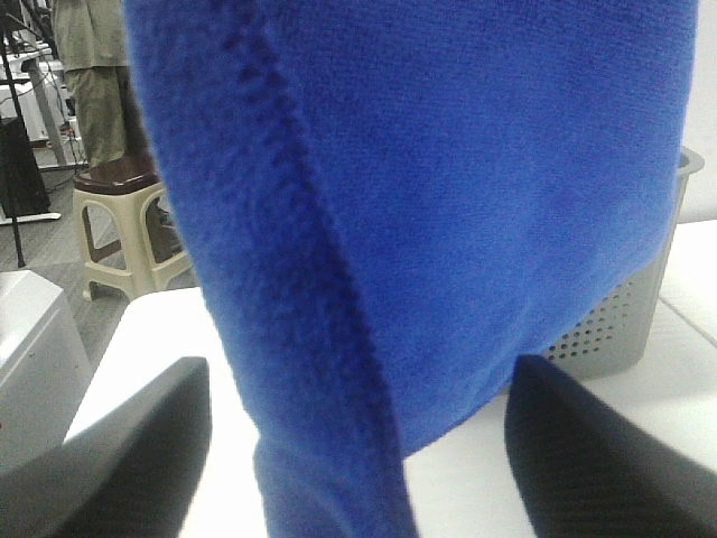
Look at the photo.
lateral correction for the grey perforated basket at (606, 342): right
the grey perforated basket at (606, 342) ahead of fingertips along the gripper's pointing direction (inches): 11.4
